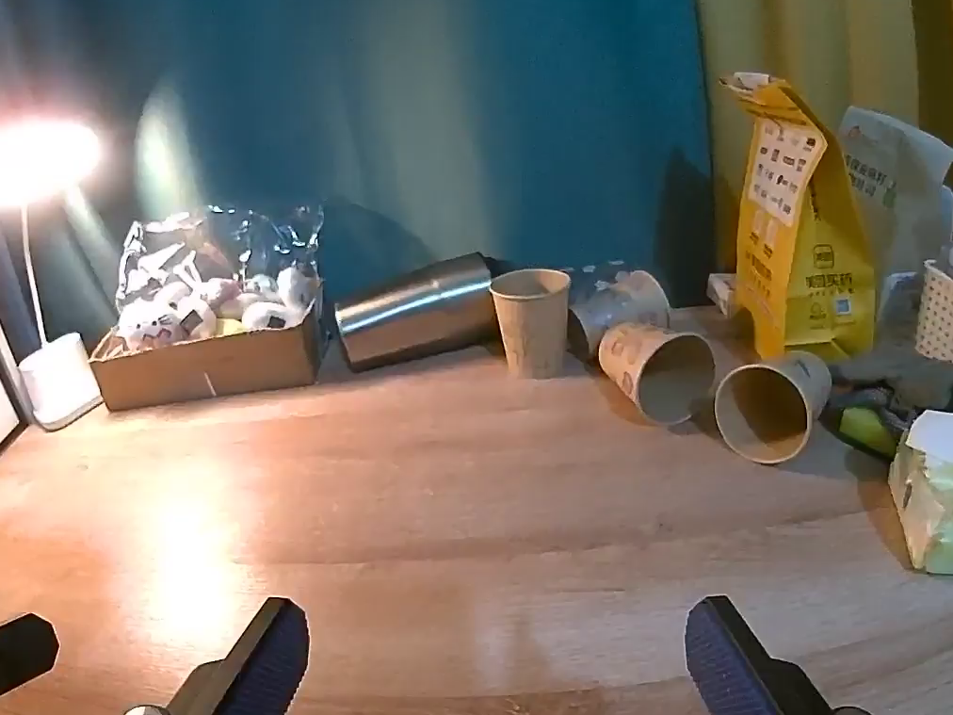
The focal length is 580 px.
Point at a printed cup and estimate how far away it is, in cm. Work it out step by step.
Location: (664, 370)
Edge pixels: (645, 417), (663, 328)
Span in pixels = √((663 - 645)² + (417 - 328)²) = 91 px
Actual span ≈ 6.8 cm
Depth = focal length · actual span / span in pixels = 580 · 6.8 / 91 = 43.3 cm
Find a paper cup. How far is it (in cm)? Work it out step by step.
Location: (528, 298)
Edge pixels: (499, 324), (566, 324)
Span in pixels = 566 - 499 = 67 px
Actual span ≈ 5.7 cm
Depth = focal length · actual span / span in pixels = 580 · 5.7 / 67 = 49.3 cm
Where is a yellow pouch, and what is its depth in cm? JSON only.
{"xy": [805, 277], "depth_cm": 41.0}
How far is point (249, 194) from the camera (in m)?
0.537
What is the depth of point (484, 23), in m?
0.454
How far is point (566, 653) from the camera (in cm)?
27.9
